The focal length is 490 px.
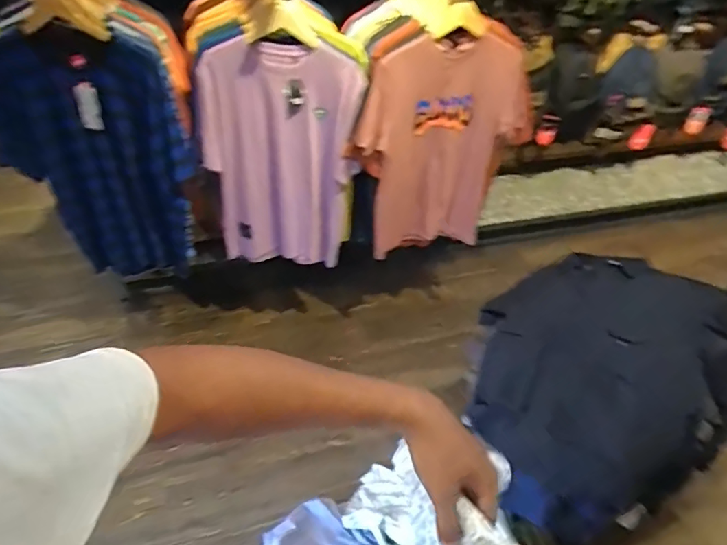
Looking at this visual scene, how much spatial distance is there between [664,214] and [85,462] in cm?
278.1

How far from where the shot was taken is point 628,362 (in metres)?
1.12

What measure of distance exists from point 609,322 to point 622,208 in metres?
1.49

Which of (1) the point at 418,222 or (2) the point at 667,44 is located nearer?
(1) the point at 418,222

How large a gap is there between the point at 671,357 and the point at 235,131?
50.47 inches

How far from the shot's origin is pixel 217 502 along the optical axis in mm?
1505

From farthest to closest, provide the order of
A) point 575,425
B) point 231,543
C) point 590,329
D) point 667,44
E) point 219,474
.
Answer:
point 667,44 → point 219,474 → point 231,543 → point 590,329 → point 575,425

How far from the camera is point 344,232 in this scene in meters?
1.68

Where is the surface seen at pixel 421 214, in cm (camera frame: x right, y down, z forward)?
(19.7, -19.8, 168.9)

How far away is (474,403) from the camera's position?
1.19 meters

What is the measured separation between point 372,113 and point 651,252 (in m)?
1.73

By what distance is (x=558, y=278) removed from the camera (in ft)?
4.49

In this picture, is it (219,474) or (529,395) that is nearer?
(529,395)

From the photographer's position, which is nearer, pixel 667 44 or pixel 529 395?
pixel 529 395

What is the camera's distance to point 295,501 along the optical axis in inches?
61.27

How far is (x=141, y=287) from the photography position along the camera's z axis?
209.7 cm

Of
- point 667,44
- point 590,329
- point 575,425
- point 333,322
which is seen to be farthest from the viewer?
point 667,44

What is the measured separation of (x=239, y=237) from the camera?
1740mm

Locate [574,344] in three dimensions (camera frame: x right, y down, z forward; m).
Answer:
(0.496, 0.170, 1.178)

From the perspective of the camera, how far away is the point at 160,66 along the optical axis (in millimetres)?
1299

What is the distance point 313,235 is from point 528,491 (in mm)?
1000

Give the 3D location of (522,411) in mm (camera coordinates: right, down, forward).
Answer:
(355, 312, 1121)

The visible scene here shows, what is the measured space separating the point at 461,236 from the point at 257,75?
89.1 cm
